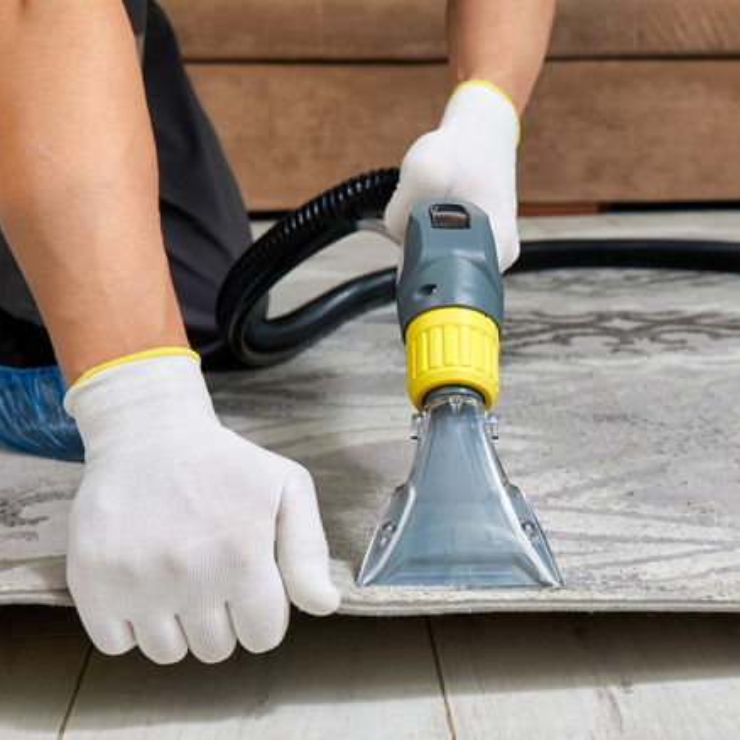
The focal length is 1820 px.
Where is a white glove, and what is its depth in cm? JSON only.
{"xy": [186, 521], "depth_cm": 95.5}
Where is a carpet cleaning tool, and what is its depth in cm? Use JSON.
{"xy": [455, 421], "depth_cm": 103.3}
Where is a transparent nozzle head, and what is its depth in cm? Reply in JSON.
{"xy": [458, 511], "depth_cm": 102.1}
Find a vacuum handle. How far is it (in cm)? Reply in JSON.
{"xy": [450, 262], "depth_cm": 105.0}
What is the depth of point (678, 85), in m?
2.982
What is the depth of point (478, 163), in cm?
116.4
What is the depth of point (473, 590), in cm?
102.0
